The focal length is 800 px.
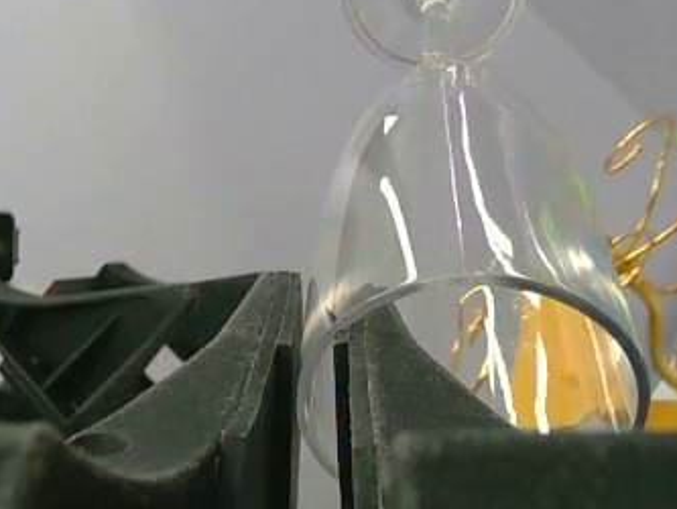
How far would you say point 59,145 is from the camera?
787 mm

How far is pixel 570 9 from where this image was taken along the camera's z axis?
0.942m

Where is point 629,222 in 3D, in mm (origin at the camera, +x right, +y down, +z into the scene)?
(368, -41, 1001)

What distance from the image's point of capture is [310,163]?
2.838 feet

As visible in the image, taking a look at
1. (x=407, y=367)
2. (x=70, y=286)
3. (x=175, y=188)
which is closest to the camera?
(x=407, y=367)

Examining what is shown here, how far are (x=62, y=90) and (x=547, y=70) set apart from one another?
577 millimetres

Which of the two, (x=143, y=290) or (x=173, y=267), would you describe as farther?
(x=173, y=267)

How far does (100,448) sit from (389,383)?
1.32 inches

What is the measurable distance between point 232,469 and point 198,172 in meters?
0.772

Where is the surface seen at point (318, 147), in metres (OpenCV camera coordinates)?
(-0.022, -0.118, 0.869)

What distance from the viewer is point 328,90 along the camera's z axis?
0.879 meters

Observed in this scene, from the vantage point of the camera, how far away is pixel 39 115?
783mm

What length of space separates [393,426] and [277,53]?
0.822m

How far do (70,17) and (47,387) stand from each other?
1.763 feet

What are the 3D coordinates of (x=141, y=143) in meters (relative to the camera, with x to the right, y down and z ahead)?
(-0.200, -0.113, 0.810)

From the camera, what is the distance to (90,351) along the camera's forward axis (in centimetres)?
38.2

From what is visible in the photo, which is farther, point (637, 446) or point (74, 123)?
point (74, 123)

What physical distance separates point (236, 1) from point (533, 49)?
0.378 m

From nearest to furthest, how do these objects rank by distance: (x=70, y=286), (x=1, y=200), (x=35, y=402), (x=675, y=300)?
(x=35, y=402) < (x=70, y=286) < (x=1, y=200) < (x=675, y=300)

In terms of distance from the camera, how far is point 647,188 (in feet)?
3.326

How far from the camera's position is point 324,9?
0.886 metres

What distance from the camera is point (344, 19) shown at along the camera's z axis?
0.892 meters
